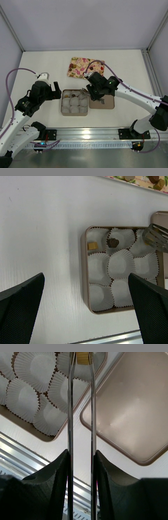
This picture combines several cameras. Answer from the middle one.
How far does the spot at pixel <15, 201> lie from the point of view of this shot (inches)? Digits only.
11.9

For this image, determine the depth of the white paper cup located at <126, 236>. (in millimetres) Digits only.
334

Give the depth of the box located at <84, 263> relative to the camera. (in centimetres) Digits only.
29.8

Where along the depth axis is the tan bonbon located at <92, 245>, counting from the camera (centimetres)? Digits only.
30.8

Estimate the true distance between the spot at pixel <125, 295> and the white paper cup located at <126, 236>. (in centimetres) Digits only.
14.8

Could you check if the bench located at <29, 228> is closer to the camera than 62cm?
yes

